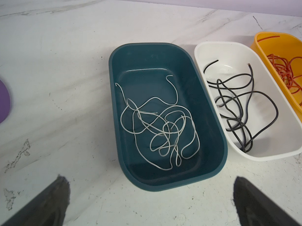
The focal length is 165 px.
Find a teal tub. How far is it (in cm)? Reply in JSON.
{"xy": [151, 61], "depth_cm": 36.1}
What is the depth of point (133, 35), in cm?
43.4
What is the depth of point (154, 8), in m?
0.51
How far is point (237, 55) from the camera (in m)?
0.41
